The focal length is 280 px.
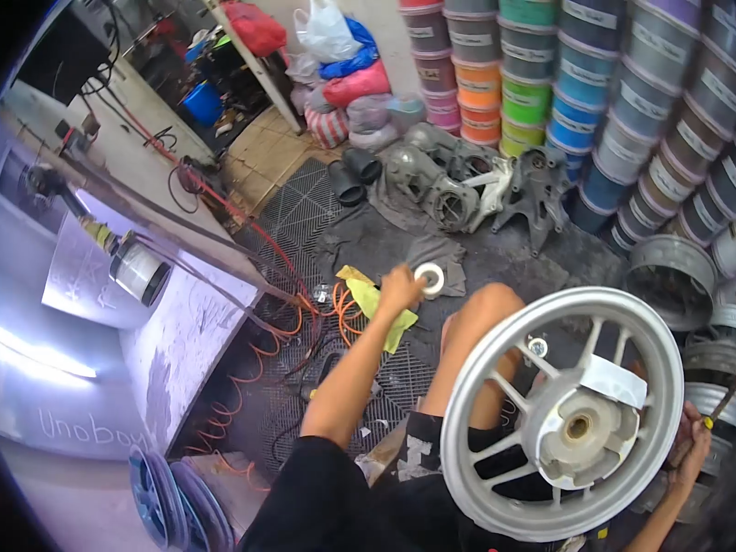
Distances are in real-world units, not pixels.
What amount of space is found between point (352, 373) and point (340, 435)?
0.092 m

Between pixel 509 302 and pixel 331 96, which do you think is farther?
pixel 331 96

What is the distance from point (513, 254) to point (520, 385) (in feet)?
1.960

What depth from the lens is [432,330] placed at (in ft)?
2.891

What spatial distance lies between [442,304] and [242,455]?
0.992m

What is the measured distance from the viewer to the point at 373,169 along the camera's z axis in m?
1.122

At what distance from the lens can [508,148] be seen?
832 mm

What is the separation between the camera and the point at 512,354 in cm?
36.8

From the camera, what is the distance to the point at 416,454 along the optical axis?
0.377 metres

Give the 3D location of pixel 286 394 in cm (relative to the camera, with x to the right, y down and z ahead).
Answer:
(-31.1, 43.4, 95.4)

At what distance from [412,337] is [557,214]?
596mm

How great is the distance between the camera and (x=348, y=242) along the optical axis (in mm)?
1079

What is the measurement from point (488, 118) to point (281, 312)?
1027mm

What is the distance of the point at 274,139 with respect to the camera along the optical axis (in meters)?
1.572

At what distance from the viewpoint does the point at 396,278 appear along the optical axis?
51.3 centimetres

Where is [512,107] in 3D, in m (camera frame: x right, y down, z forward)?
(0.409, -0.494, 0.636)

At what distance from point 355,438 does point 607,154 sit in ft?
3.760

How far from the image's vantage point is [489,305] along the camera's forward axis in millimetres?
385

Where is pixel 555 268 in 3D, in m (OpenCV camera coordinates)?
(0.614, -0.022, 0.783)
